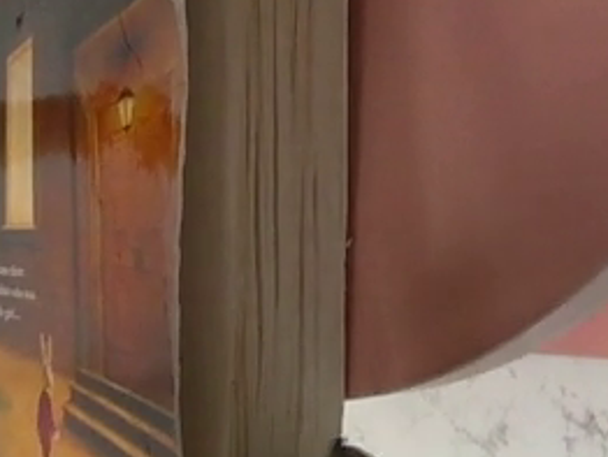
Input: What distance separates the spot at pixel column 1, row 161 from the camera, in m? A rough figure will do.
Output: ~0.21 m
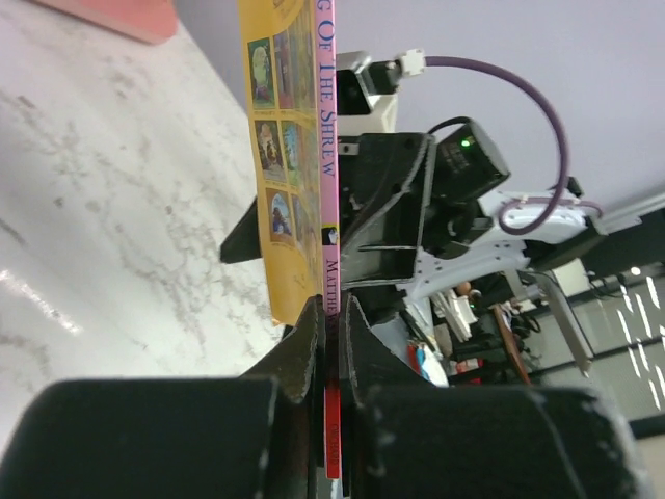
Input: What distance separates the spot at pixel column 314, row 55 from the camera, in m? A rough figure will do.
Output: ~0.10 m
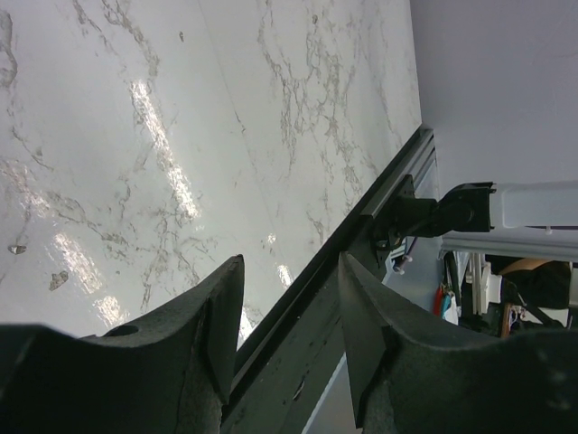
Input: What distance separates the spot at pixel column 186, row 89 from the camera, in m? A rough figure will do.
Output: ~0.24 m
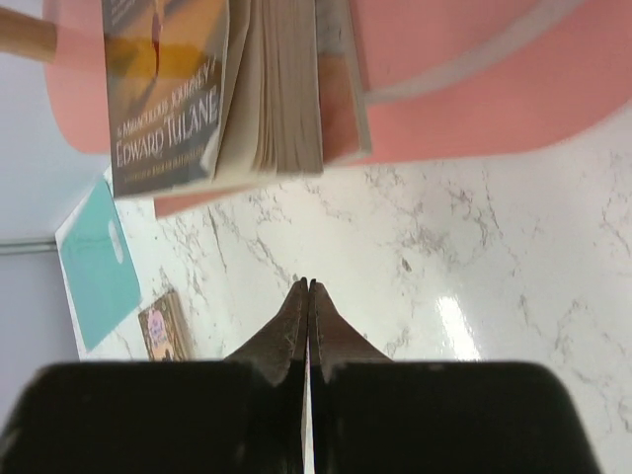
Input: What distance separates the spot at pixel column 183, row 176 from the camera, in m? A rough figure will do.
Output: ~0.13 m
